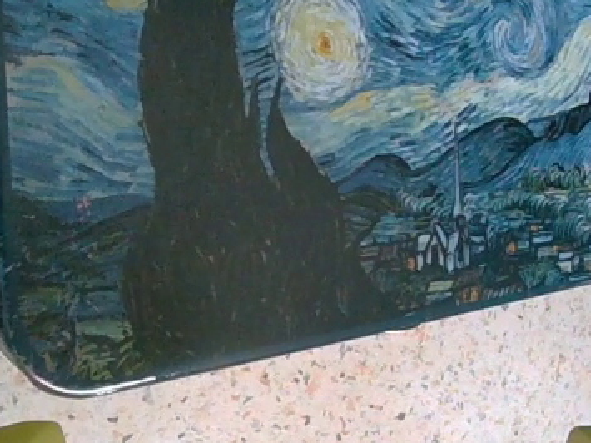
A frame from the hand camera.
does the tin located at column 305, row 70 exceed 0.063 m in distance from the camera
=> Yes.
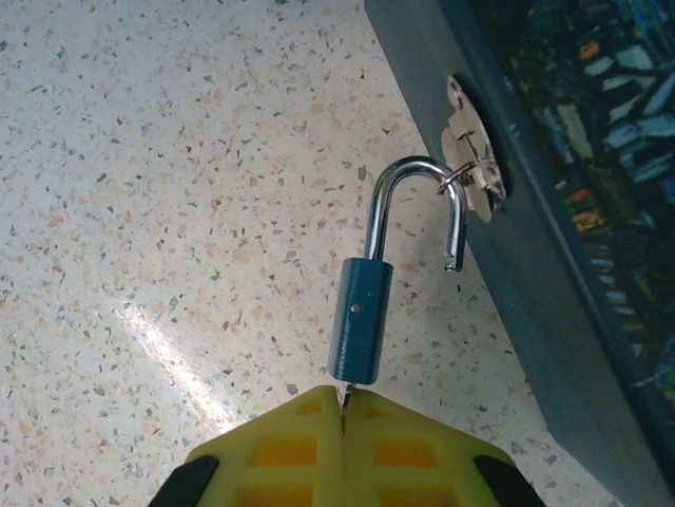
does the padlock located at column 360, row 322 exceed 0.044 m in distance from the camera
=> Yes.
